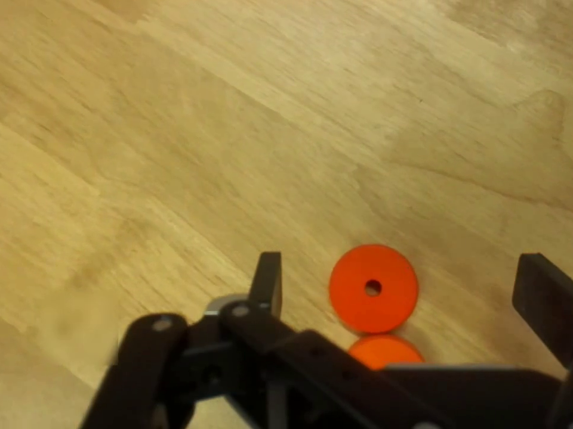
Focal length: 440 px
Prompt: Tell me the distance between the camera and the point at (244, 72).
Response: around 20.7 cm

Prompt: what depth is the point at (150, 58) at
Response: around 21.6 cm

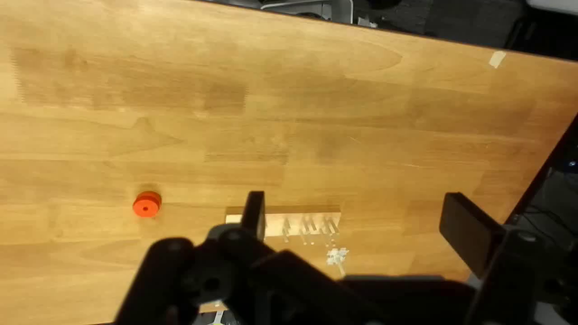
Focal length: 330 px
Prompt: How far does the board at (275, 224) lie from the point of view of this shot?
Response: around 59.6 cm

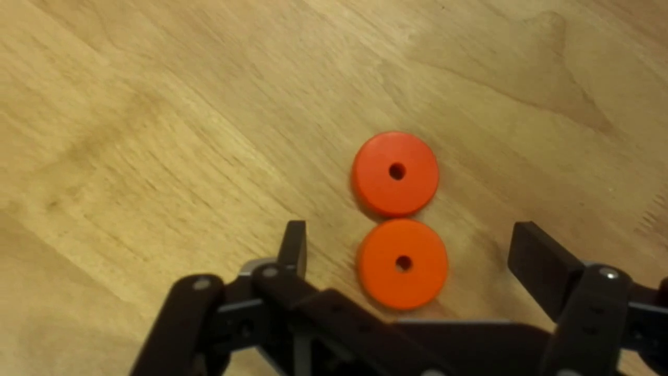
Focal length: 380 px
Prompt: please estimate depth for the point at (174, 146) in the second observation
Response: around 48.1 cm

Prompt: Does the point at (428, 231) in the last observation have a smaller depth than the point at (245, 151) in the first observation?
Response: yes

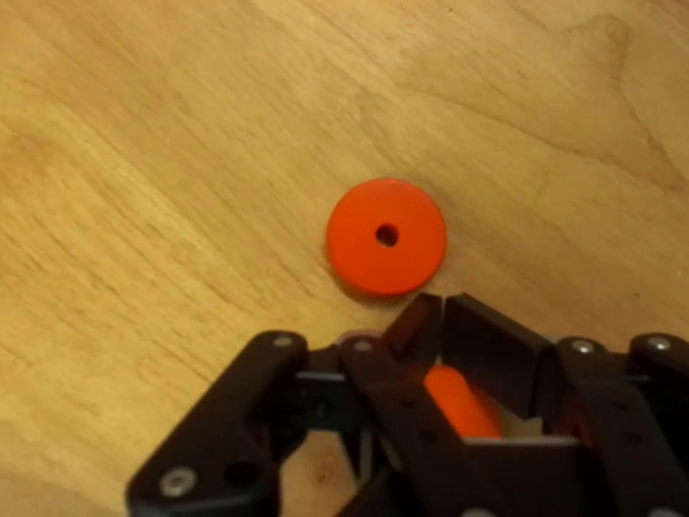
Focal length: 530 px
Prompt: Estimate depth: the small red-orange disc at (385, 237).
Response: around 16.4 cm

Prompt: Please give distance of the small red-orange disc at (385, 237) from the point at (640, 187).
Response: around 8.7 cm

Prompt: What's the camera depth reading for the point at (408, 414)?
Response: around 9.4 cm

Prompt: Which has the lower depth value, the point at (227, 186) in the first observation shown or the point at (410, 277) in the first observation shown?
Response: the point at (410, 277) in the first observation shown

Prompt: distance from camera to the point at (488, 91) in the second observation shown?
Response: around 56.6 cm

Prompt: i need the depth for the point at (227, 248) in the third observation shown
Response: around 16.2 cm

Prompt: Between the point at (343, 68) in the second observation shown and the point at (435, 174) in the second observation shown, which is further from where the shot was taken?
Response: the point at (435, 174) in the second observation shown

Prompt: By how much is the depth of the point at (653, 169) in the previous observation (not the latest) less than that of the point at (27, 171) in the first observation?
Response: 4.3 cm

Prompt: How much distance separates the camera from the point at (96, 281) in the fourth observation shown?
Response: around 16.5 cm

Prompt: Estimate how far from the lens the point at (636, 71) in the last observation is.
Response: around 17.6 cm

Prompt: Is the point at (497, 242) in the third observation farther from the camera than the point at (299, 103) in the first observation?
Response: no

